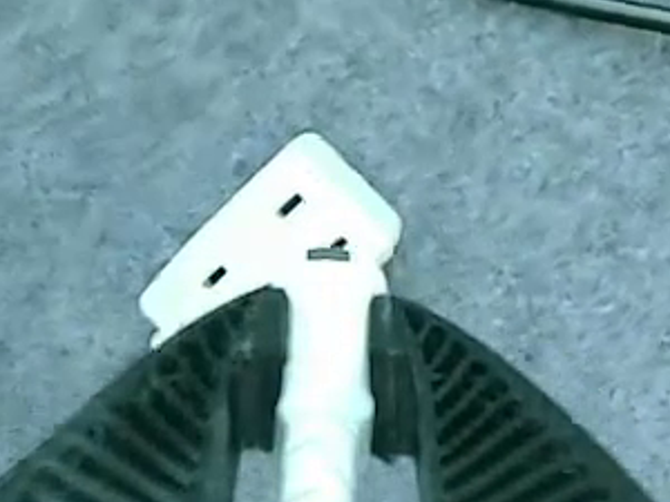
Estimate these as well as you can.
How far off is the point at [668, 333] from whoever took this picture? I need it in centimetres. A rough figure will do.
Approximately 22 cm.
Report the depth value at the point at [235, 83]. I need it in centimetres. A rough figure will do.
Roughly 22 cm.
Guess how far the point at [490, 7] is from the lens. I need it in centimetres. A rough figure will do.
It's 21 cm away.
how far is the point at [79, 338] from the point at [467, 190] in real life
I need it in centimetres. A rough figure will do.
I'd say 9 cm.
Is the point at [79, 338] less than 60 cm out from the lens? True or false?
True.
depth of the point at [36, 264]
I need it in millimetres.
Close to 231 mm.
